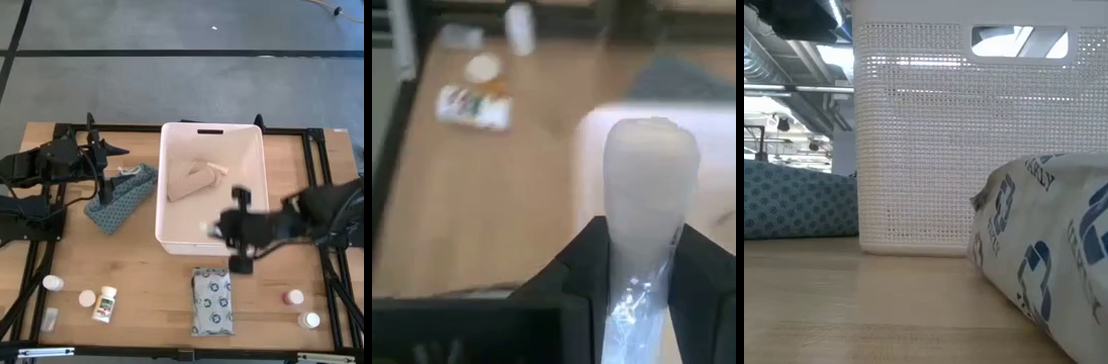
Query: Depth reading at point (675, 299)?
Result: 0.067 m
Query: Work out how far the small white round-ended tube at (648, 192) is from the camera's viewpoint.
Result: 0.083 m
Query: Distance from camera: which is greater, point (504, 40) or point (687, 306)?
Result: point (504, 40)
